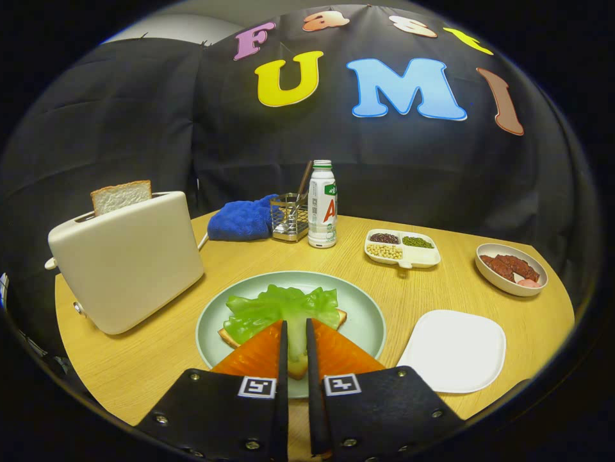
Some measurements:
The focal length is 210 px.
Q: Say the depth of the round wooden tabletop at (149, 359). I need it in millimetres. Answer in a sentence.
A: From where the picture was taken, the round wooden tabletop at (149, 359) is about 137 millimetres away.
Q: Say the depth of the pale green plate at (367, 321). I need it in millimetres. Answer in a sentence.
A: From where the picture was taken, the pale green plate at (367, 321) is about 215 millimetres away.
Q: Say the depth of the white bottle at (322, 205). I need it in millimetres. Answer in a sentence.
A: From where the picture was taken, the white bottle at (322, 205) is about 415 millimetres away.
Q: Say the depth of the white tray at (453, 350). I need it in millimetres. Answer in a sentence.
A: From where the picture was taken, the white tray at (453, 350) is about 154 millimetres away.
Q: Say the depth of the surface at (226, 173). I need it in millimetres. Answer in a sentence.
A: From where the picture was taken, the surface at (226, 173) is about 864 millimetres away.
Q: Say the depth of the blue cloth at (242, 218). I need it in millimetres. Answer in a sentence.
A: From where the picture was taken, the blue cloth at (242, 218) is about 482 millimetres away.
